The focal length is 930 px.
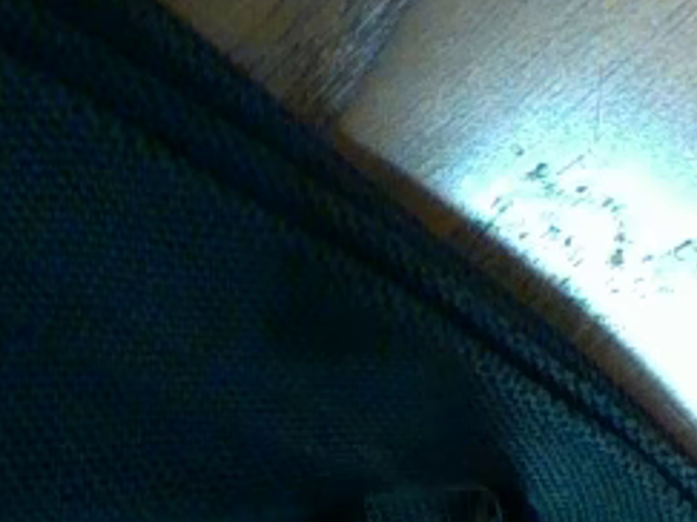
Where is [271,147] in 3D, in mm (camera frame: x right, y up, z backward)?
(-6, 9, -77)

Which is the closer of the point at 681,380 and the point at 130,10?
the point at 130,10

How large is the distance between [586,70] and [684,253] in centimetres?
2.2

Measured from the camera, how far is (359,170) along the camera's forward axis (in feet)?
0.26

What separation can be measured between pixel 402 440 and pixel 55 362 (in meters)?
0.03

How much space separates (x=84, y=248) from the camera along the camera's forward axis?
0.256ft

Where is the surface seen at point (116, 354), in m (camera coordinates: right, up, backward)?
(-0.020, -0.008, -0.083)

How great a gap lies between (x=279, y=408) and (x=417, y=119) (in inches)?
1.17

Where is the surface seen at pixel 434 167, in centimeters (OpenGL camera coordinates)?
(0.8, 0.8, -8.1)

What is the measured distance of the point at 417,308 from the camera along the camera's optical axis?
0.273 ft

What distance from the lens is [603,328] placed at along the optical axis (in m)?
0.09

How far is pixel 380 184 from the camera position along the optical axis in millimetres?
81

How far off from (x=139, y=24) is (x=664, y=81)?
0.145 ft

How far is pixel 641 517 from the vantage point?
9.8 centimetres

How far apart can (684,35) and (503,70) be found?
1.6cm

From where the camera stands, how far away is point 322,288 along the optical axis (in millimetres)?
81

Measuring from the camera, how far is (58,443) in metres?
0.09

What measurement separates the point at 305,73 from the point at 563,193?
0.03 meters

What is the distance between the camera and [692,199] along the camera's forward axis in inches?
3.34

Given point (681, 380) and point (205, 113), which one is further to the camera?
point (681, 380)
